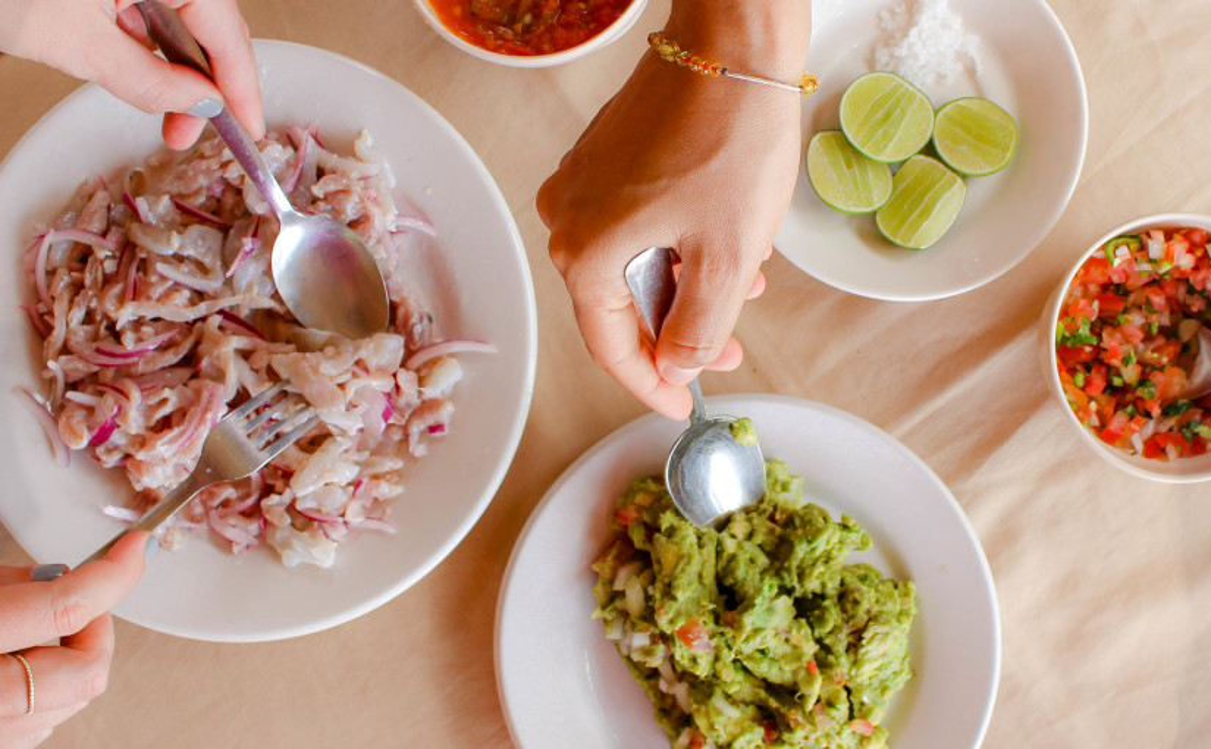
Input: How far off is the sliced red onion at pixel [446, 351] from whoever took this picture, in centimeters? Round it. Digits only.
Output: 58
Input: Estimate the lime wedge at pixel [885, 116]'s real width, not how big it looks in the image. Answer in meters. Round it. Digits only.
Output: 0.04
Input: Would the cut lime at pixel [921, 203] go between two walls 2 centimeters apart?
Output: nope
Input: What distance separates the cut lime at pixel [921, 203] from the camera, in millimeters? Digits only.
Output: 596
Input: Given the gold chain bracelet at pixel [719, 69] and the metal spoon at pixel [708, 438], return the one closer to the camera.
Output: gold chain bracelet
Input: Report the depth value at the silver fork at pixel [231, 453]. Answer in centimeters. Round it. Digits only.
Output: 55
